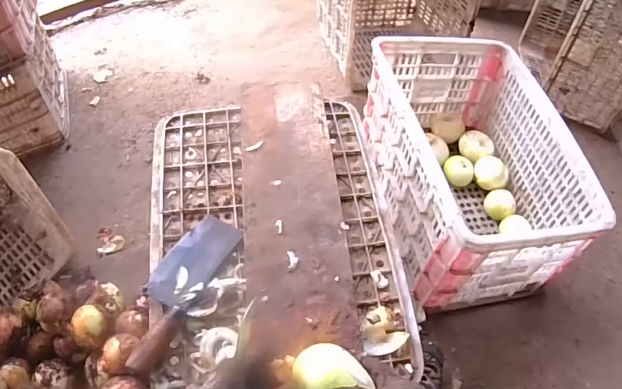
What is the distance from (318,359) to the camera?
16.32 inches

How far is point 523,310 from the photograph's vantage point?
35.56 inches

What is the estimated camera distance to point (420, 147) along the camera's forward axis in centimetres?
79.8

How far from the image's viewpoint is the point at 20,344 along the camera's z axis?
70.6cm

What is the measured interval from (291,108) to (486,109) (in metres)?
0.61

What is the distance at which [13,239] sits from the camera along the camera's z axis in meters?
0.91

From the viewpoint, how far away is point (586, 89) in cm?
121.3

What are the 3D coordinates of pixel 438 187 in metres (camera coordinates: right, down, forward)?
(0.209, -0.016, 0.750)

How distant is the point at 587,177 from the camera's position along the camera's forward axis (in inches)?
31.43

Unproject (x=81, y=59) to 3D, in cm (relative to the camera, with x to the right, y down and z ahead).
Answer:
(-69.3, -44.9, 129.8)

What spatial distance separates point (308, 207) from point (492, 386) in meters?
0.53

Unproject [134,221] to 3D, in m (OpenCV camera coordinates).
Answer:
(-0.394, 0.053, 1.000)

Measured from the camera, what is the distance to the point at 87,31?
137.3 cm

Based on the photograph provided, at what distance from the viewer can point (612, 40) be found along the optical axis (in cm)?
104.7

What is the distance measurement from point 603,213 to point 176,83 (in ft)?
3.57
